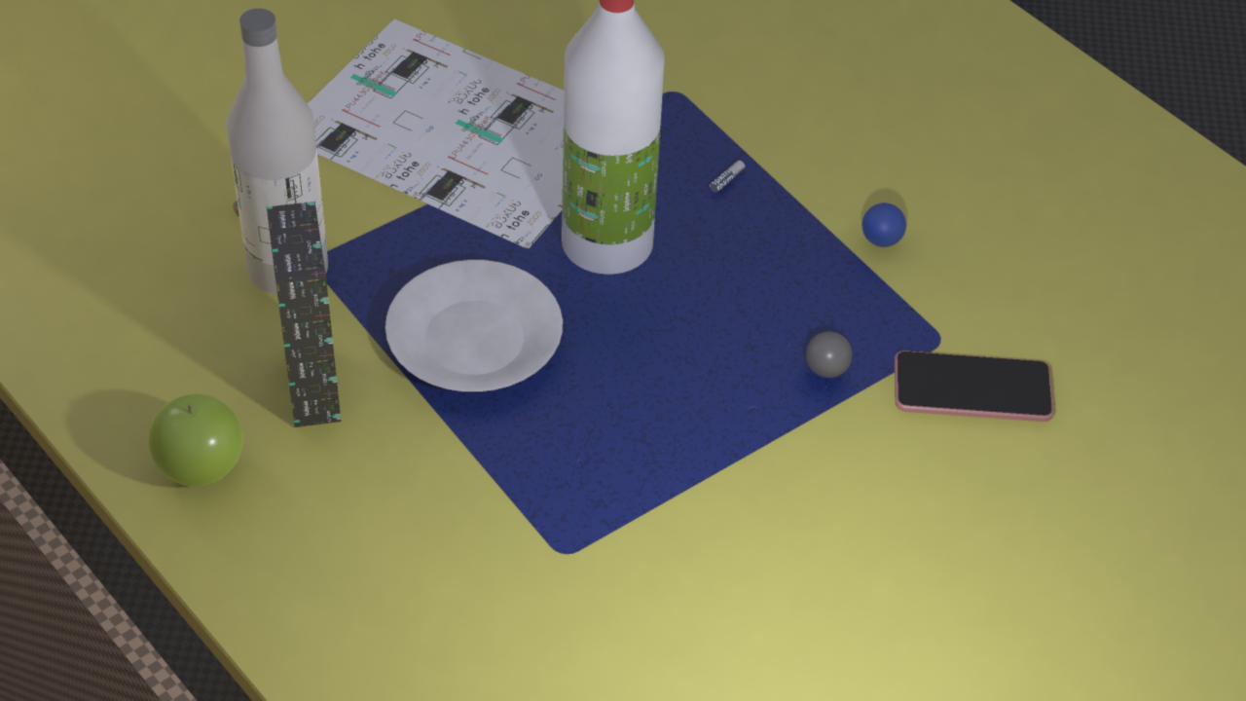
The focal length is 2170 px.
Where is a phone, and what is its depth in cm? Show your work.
Pixel: (973, 386)
Edges: (895, 380), (1051, 391)
Apparent size = sqrt((1051 - 895)**2 + (391 - 380)**2) = 156 px
Actual size ~ 14.2 cm
Depth = focal length * actual size / apparent size = 2170 * 14.2 / 156 = 197.5 cm
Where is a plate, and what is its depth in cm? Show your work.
Pixel: (474, 325)
Edges: (385, 325), (562, 325)
Apparent size = 562 - 385 = 177 px
Actual size ~ 16.1 cm
Depth = focal length * actual size / apparent size = 2170 * 16.1 / 177 = 197.4 cm
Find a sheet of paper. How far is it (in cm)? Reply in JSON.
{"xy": [448, 130], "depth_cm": 217.5}
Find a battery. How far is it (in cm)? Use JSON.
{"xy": [727, 176], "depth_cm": 213.1}
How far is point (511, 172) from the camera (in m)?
2.14
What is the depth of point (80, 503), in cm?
291.3
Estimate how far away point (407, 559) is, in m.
1.83
